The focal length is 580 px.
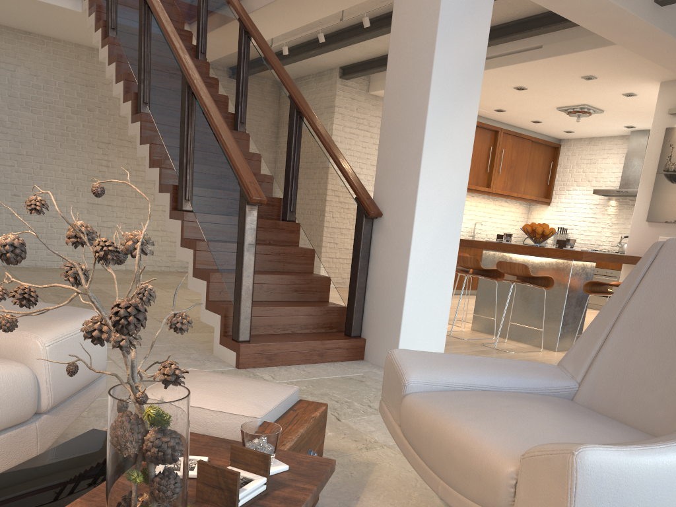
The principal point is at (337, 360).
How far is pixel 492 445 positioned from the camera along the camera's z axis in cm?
147

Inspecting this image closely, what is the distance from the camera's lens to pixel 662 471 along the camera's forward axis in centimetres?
125

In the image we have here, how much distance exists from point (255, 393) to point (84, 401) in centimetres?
85

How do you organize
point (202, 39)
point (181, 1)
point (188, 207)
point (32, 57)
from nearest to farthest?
point (188, 207)
point (202, 39)
point (181, 1)
point (32, 57)

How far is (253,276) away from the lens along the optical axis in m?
3.55

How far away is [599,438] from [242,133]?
15.3 feet

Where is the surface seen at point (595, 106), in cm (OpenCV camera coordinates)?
(347, -342, 774)

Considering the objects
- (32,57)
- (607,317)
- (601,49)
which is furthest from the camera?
(32,57)

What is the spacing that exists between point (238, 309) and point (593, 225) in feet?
27.4

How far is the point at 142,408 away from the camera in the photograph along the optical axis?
0.80 m

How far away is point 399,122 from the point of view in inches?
147

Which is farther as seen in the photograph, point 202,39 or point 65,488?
point 202,39

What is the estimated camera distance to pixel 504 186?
9759mm

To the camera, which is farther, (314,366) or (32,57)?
(32,57)

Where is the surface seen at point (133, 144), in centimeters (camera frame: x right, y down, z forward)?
(-286, -301, 804)

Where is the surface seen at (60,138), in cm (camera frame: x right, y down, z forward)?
(-362, -290, 750)

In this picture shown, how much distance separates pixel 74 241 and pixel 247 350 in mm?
2620

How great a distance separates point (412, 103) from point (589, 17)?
2.16m

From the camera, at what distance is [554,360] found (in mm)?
4874

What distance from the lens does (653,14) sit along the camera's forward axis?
4.62 m

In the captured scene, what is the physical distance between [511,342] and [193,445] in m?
4.61

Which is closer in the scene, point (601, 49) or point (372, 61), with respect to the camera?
point (601, 49)

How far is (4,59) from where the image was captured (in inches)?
274
